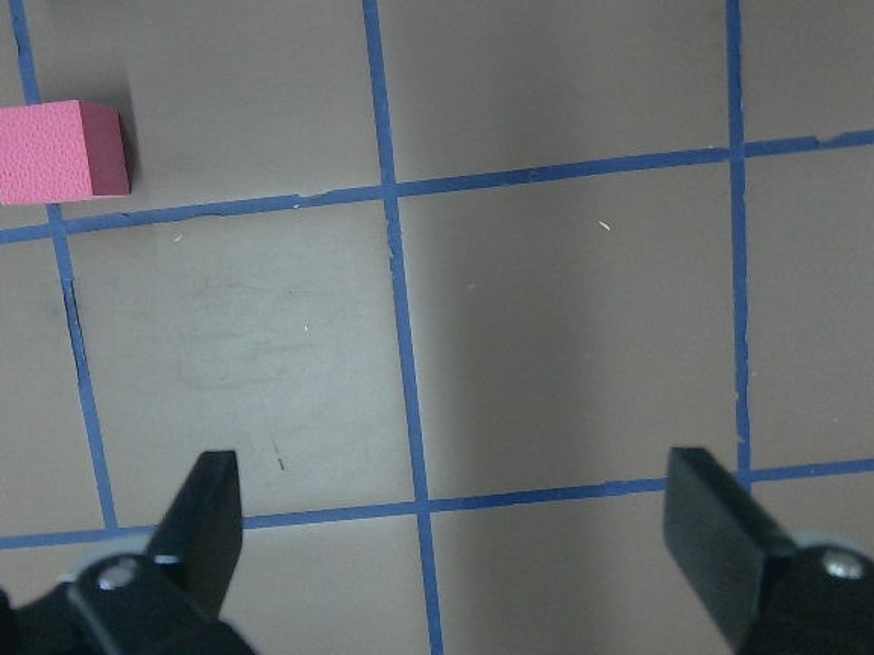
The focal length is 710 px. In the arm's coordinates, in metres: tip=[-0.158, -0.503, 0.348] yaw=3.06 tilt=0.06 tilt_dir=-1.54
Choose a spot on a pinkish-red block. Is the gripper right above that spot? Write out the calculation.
Pinkish-red block: pixel (56, 153)
Going straight down, the gripper lands at: (432, 270)
Error right in the picture ≈ -0.235 m
Error up in the picture ≈ 0.083 m
Picture right, in the arm's axes = (cos(yaw), sin(yaw)) = (cos(3.06), sin(3.06)) = (-0.997, 0.082)
Picture up, in the arm's axes = (-sin(yaw), cos(yaw)) = (-0.082, -0.997)
Move = error right * picture right + error up * picture up = -0.235 * (-0.997, 0.082) + 0.083 * (-0.082, -0.997) = (0.227, -0.102) m
Goal = tip + move = (-0.158, -0.503) + (0.227, -0.102) = (0.069, -0.605) m
Distance to move = sqrt(0.227^2 + (-0.102)^2) = 0.249 m
Lined up (within 0.02 m)? 0.249 >= 0.02, so no
